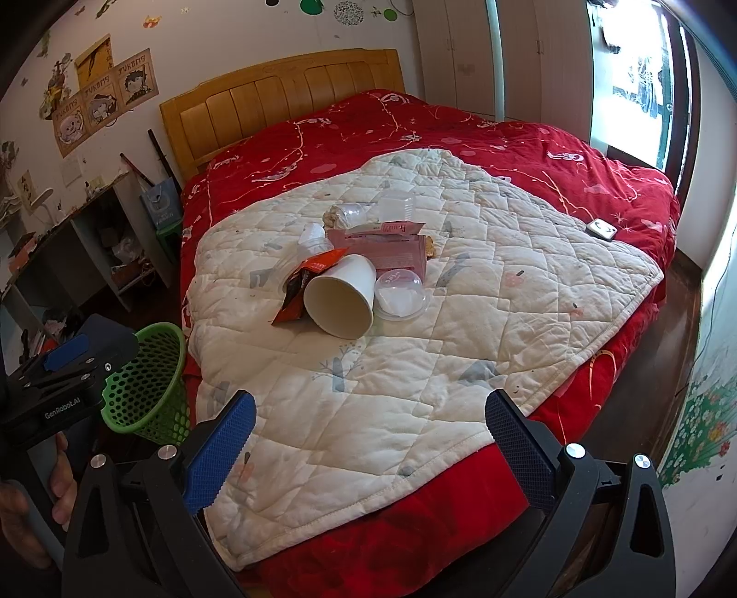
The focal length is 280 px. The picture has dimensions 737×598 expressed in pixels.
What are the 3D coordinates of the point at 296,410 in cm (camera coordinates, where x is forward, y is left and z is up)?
(24.6, 6.6, -8.9)

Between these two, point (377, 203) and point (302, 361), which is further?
point (377, 203)

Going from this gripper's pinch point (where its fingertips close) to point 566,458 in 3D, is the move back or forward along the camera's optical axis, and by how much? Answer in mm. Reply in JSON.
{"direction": "back", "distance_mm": 72}

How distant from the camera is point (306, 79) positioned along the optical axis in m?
1.408

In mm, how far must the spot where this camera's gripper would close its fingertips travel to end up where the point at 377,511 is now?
111

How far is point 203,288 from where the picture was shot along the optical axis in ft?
1.396

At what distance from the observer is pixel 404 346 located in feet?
0.955

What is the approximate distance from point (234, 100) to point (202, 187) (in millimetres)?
732

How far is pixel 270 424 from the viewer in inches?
9.50

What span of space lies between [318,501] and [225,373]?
190mm

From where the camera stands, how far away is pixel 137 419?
1.546 feet

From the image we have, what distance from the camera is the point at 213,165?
50.63 inches

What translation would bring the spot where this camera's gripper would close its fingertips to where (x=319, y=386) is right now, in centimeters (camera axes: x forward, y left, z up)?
(13.3, 4.7, -3.3)

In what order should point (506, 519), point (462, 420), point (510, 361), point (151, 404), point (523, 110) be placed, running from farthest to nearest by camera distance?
point (523, 110) > point (151, 404) > point (510, 361) > point (462, 420) > point (506, 519)

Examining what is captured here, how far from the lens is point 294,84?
4.578ft

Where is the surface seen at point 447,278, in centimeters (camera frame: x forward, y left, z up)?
(34.6, -10.1, 4.4)

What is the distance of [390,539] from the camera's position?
15.1cm

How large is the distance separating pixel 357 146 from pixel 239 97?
41.60 inches

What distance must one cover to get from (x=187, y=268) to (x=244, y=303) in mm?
463

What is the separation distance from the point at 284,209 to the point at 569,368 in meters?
0.609

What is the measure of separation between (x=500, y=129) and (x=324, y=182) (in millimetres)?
1017

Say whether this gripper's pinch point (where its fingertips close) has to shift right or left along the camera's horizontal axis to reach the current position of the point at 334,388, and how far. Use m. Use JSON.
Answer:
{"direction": "left", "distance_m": 0.032}

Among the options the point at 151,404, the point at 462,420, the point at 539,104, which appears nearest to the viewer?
the point at 462,420

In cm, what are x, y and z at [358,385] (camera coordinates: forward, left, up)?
(26.0, 0.9, -6.7)

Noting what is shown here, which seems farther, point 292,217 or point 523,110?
point 523,110

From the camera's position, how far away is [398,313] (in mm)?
321
